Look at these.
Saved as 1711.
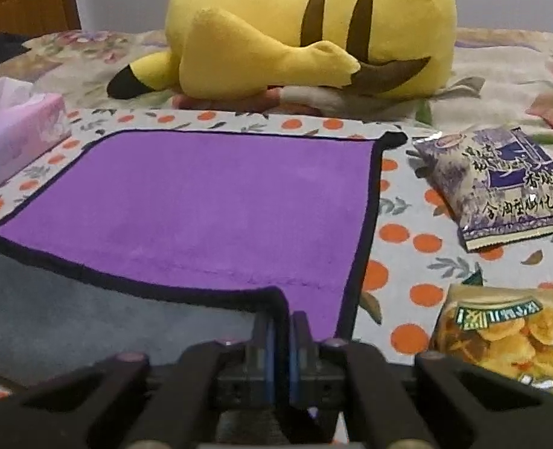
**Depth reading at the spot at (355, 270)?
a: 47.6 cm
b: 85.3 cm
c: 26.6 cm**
c

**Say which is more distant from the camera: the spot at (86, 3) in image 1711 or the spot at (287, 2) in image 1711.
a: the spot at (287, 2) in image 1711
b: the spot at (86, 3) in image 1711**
b

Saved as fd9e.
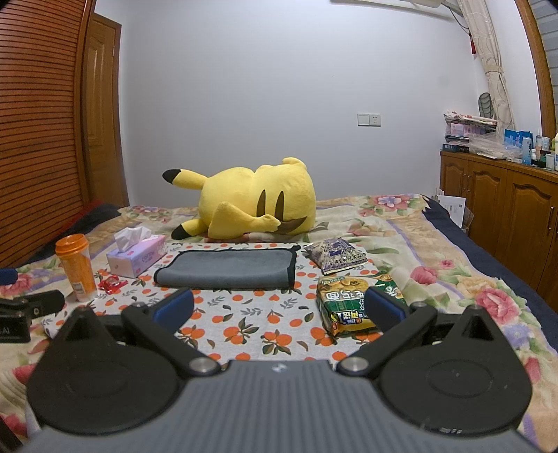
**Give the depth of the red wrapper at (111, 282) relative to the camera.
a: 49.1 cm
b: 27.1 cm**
a

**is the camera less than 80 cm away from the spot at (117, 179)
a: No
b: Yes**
a

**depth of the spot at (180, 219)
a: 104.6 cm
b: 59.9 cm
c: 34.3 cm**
a

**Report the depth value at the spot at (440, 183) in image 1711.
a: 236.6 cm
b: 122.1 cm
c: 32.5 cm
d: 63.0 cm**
c

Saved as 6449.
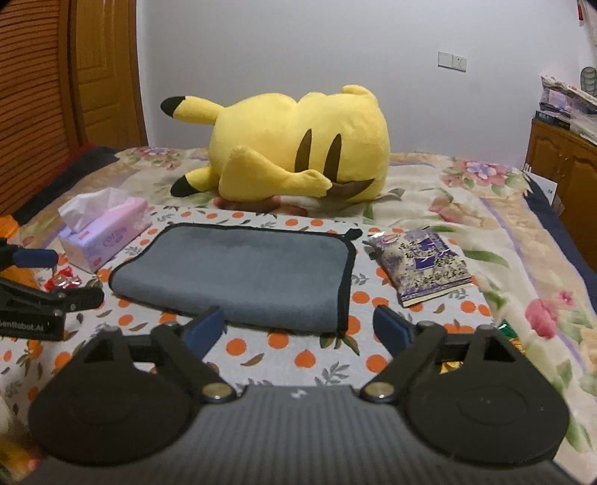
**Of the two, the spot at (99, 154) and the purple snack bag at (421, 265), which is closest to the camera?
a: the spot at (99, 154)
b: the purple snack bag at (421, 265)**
b

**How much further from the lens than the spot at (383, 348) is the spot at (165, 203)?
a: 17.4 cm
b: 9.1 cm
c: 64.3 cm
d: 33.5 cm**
d

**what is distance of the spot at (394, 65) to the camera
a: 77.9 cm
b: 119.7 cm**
b

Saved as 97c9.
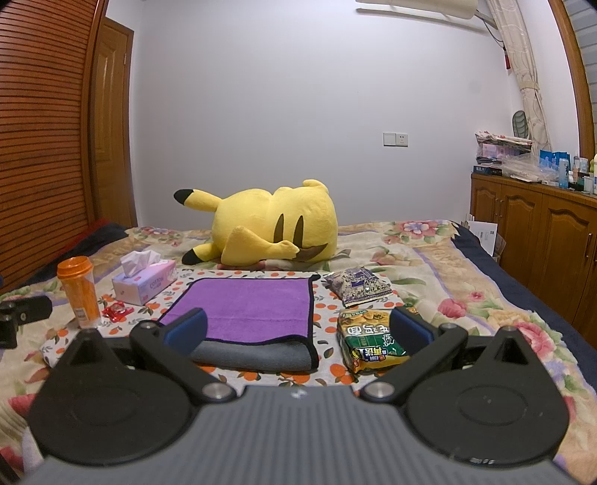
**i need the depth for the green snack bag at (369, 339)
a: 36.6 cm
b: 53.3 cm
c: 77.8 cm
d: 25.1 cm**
a

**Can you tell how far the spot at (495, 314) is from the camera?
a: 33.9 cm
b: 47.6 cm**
b

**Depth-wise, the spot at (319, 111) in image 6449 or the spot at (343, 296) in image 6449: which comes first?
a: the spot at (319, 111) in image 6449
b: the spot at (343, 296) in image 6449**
b

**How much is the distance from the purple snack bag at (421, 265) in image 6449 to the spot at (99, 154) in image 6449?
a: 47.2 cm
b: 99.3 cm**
b

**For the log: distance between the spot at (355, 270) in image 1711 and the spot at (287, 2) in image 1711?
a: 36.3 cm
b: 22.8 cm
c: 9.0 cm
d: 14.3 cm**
a

